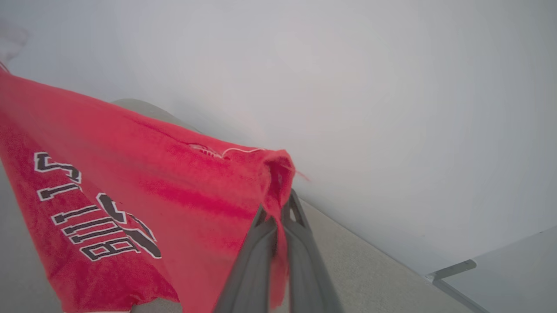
Of the surface at <260, 49> and the surface at <410, 233>, the one in front from the camera's view is the surface at <260, 49>.
The camera sees the surface at <238, 40> at a depth of 41.6 centimeters.
Seen from the camera, the surface at <353, 172> lies further off than the surface at <404, 280> by about 10.4 centimeters.
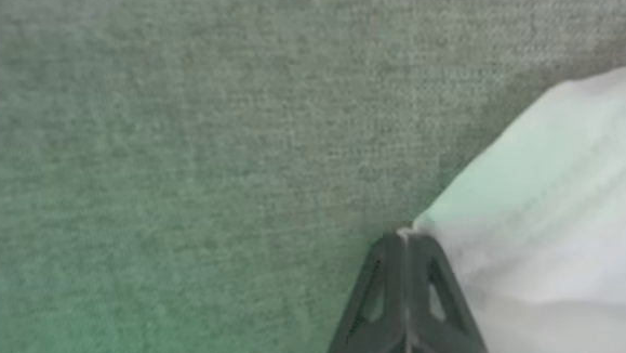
The camera sees the surface at <396, 72> at a depth of 10.2 centimeters.
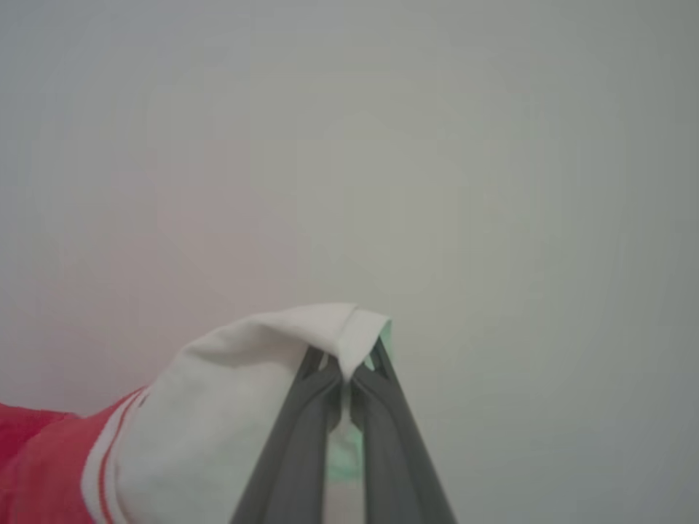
The camera sees the surface at <341, 126> at a depth of 23.8 centimeters.
